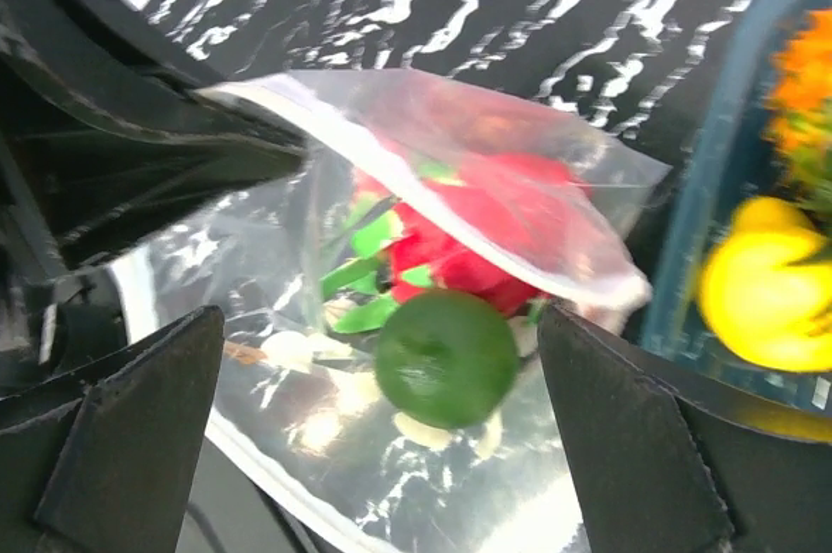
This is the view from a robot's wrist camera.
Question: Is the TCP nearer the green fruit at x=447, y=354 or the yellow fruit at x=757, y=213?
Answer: The green fruit

